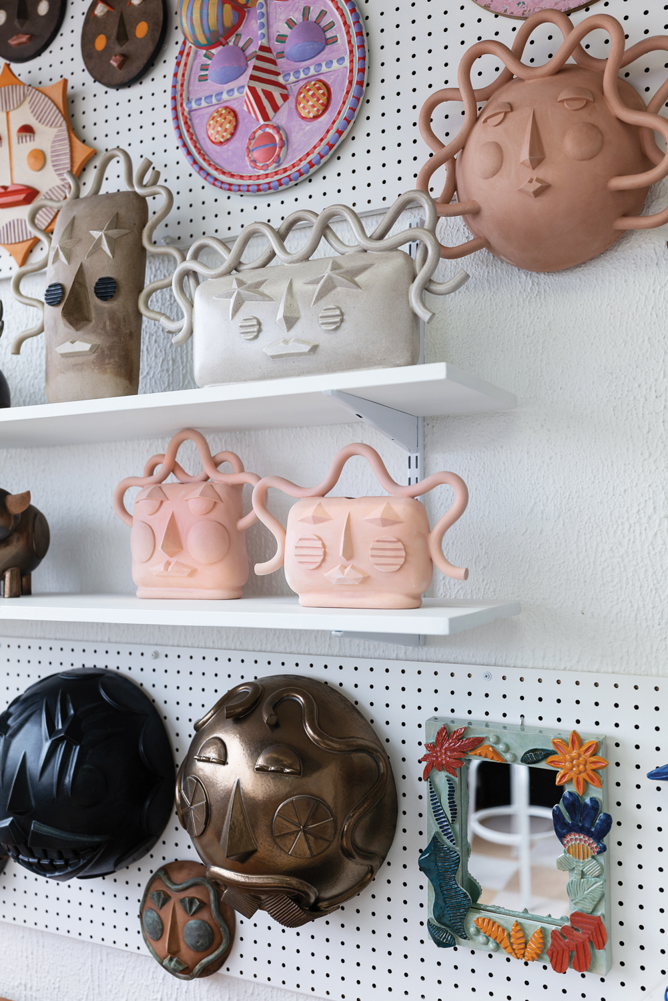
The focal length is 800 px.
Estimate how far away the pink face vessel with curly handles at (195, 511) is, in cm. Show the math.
Edge pixels: (186, 429), (186, 599)
True size ≈ 24.0 cm
Size in the image = 599 − 429 = 170 px
Depth = focal length × true size / size in the image = 800 × 24.0 / 170 = 112.9 cm
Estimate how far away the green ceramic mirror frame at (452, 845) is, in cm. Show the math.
Edge pixels: (524, 721), (524, 961)
True size ≈ 29.7 cm
Size in the image = 961 − 721 = 240 px
Depth = focal length × true size / size in the image = 800 × 29.7 / 240 = 99.0 cm
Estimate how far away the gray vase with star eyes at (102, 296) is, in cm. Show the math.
Edge pixels: (98, 193), (89, 399)
True size ≈ 30.1 cm
Size in the image = √((98 − 89)² + (399 − 193)²) = 206 px
Depth = focal length × true size / size in the image = 800 × 30.1 / 206 = 116.9 cm
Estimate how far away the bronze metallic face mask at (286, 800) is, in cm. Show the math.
Edge pixels: (286, 674), (286, 926)
True size ≈ 31.4 cm
Size in the image = 926 − 674 = 252 px
Depth = focal length × true size / size in the image = 800 × 31.4 / 252 = 99.7 cm
